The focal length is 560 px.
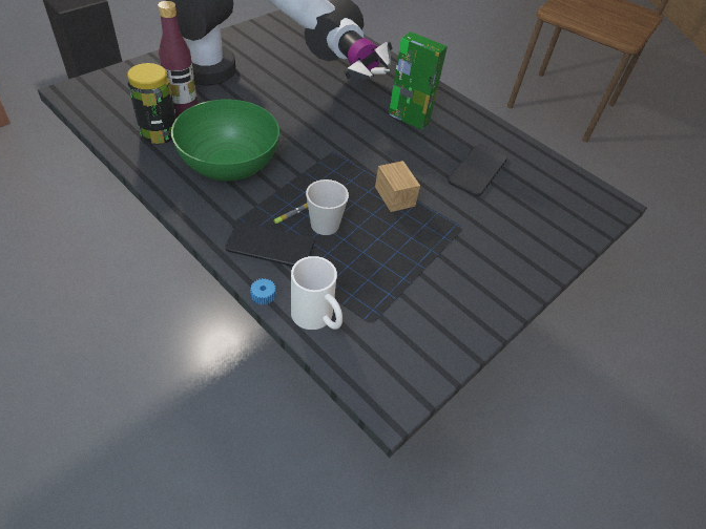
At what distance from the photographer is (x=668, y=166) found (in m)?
2.49

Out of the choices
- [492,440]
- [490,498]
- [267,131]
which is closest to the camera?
[267,131]

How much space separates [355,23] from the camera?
125.0 cm

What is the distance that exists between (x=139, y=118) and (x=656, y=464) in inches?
63.03

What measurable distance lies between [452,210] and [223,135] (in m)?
0.48

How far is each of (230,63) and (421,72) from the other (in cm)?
44.3

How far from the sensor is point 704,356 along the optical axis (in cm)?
183.8

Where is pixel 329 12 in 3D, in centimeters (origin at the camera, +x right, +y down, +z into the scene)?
(-5.1, -54.4, 121.4)

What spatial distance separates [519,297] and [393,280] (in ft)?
0.72

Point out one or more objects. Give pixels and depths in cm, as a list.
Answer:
- phone [477,170]: 116.1 cm
- block [397,186]: 103.7 cm
- mug [314,302]: 82.9 cm
- cup [327,198]: 101.9 cm

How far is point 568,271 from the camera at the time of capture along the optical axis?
1.01 metres

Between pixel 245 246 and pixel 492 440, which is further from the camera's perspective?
pixel 492 440

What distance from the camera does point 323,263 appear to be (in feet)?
2.81

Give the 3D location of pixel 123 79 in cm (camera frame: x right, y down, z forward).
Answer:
(-51.4, -41.5, 126.5)

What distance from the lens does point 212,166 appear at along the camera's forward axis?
39.16 inches

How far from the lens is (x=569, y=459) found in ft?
5.15

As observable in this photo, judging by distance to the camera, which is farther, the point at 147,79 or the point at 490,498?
the point at 490,498

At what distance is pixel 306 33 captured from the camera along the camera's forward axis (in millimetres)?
1242
